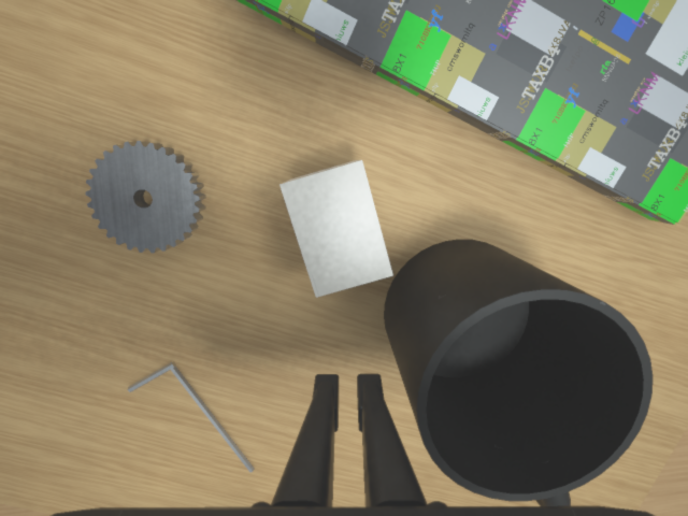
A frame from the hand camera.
what sideways move puts the gripper in line with the block at (337,228)?
Answer: Left: 0.4 centimeters
what sideways move puts the gripper in line with the mug at (514,372)?
Answer: Right: 8.0 centimeters
what sideways move puts the gripper in line with the gear at (128,200)?
Answer: Left: 9.5 centimeters
what sideways move puts the gripper in line with the hex key at (198,402)?
Answer: Left: 7.7 centimeters
what sideways move puts the gripper in line with the spot at (46,444)?
Answer: Left: 15.9 centimeters
what sideways move puts the gripper in line with the spot at (397,119)?
Answer: Right: 2.2 centimeters
